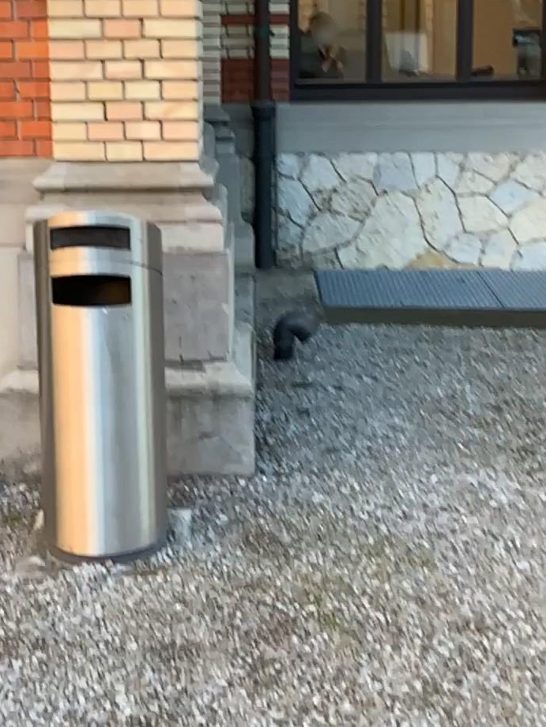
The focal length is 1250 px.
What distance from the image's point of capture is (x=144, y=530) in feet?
12.7

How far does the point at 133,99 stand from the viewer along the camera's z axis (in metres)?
4.24

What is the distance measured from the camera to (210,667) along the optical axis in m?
3.17

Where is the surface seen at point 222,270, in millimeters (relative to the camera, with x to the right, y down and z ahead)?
(-175, -322, 4324)

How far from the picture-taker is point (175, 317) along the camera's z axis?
4305 mm

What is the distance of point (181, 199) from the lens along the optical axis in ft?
14.0

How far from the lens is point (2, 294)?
470cm

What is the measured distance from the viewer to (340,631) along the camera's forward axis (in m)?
3.37

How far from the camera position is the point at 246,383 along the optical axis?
4.50 meters

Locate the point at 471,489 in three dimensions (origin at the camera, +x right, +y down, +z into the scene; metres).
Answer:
(0.68, 0.43, 4.42)

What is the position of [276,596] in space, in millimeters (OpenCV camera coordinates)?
(5, 636, 3560)

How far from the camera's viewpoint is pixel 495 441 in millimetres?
4835
